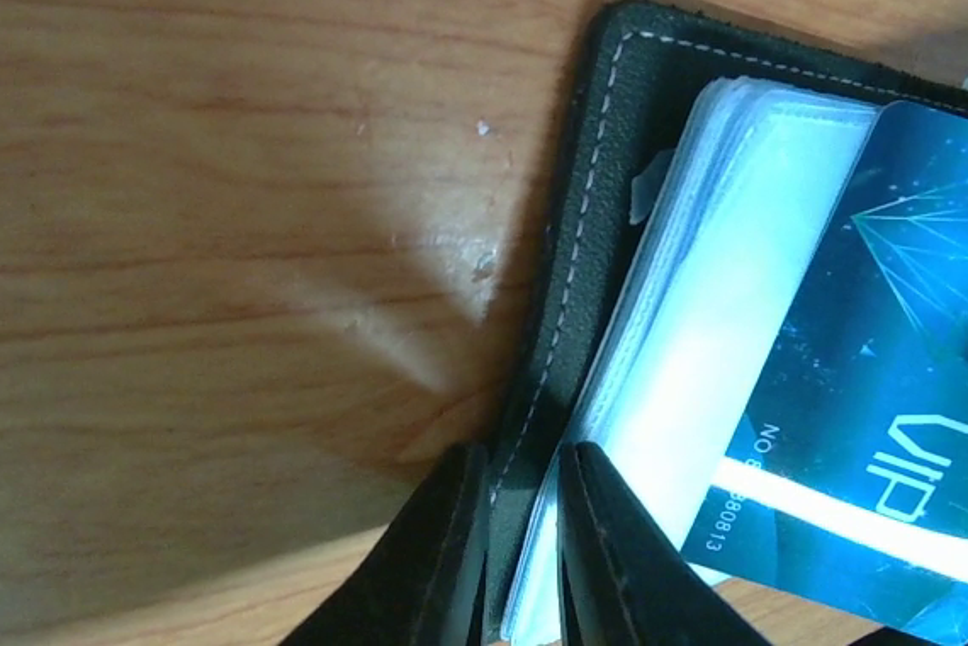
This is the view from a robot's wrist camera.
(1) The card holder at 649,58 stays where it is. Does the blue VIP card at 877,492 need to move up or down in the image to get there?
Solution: up
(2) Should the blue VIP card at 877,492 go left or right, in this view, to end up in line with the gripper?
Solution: left
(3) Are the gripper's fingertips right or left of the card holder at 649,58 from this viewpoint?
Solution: left
